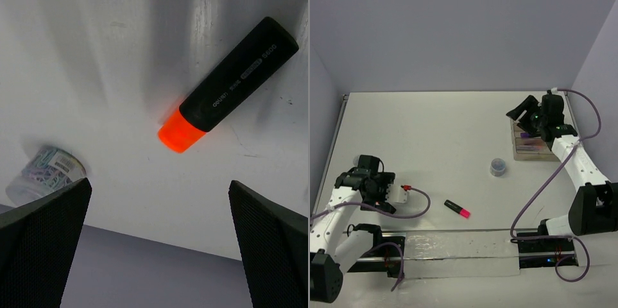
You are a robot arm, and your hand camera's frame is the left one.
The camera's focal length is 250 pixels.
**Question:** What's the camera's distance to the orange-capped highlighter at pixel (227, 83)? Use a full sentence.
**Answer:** The range from the camera to the orange-capped highlighter at pixel (227, 83) is 14cm.

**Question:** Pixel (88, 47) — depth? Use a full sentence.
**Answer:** From where the picture was taken, pixel (88, 47) is about 17cm away.

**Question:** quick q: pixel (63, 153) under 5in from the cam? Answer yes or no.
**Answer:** No.

